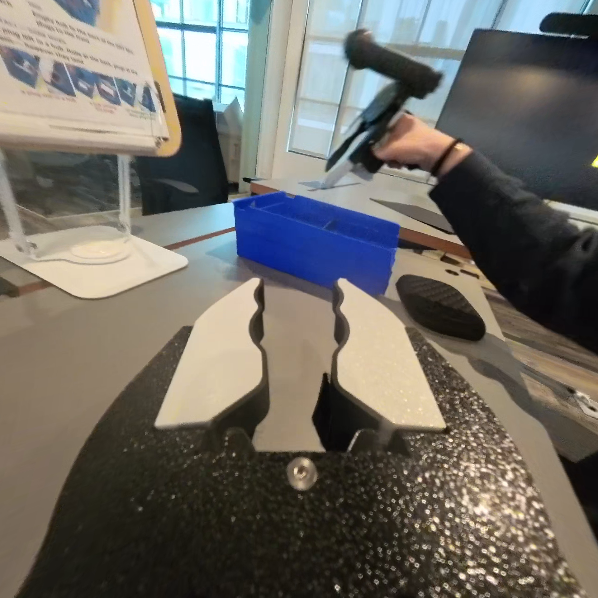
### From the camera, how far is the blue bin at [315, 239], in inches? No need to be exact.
roughly 16 inches

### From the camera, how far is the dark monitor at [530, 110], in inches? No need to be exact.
roughly 76 inches

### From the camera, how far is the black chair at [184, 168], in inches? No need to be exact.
roughly 45 inches

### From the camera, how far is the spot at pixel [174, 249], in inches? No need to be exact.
roughly 18 inches

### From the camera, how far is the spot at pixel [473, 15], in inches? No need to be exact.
roughly 108 inches

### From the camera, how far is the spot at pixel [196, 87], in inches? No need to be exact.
roughly 170 inches

